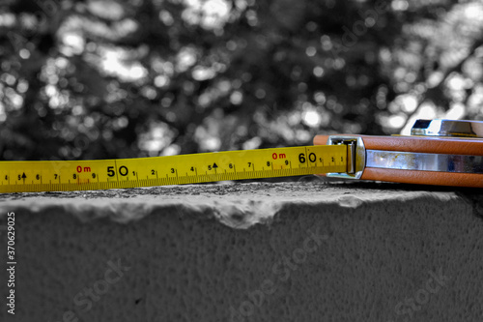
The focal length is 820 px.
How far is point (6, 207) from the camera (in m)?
0.313
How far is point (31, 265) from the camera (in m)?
0.314
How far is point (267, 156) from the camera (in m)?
0.419
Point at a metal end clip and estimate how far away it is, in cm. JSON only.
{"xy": [351, 156], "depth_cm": 41.9}
